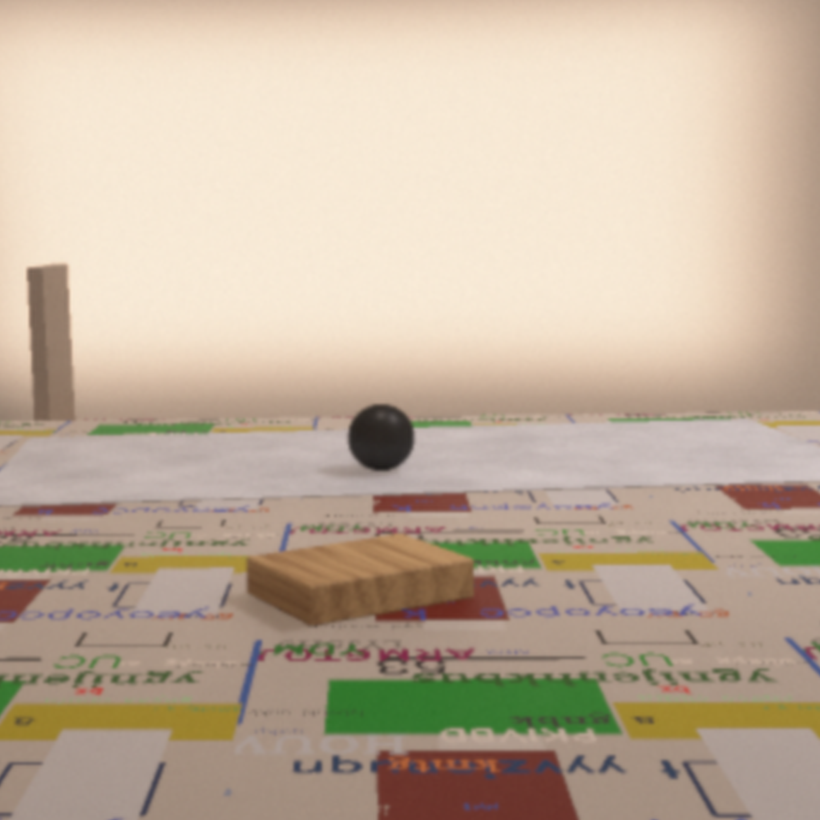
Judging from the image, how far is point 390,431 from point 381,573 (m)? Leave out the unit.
0.27
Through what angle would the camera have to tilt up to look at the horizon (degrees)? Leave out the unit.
8
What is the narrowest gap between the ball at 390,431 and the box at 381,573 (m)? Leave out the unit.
0.20
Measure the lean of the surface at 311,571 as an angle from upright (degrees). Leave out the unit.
89
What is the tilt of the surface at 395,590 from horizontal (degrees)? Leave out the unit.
90
